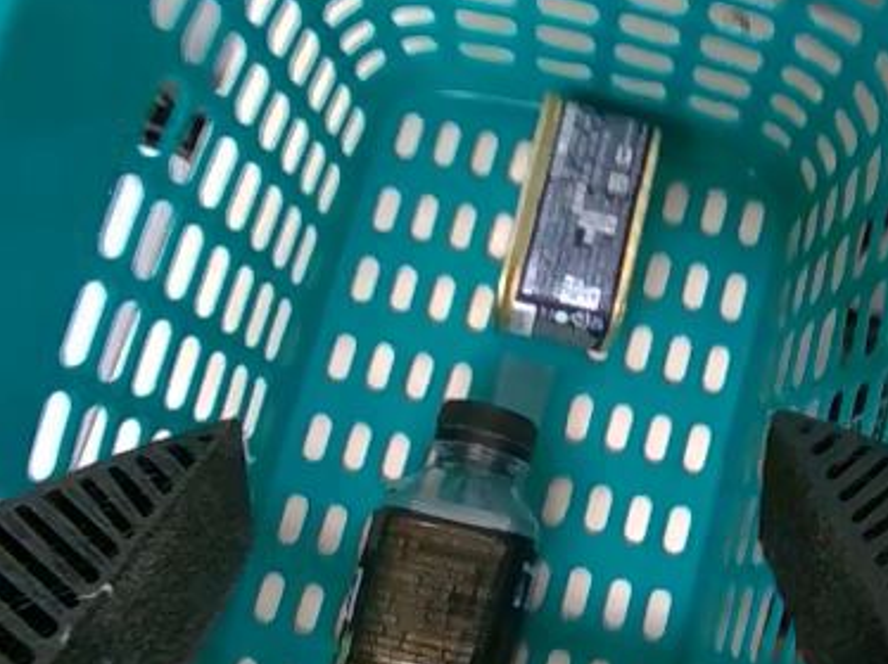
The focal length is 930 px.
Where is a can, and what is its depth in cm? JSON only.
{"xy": [582, 221], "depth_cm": 37.7}
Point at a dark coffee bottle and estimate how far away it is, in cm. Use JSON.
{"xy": [419, 650], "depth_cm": 33.1}
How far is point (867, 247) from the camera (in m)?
0.32
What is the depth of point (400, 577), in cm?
33.6
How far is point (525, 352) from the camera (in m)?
0.42
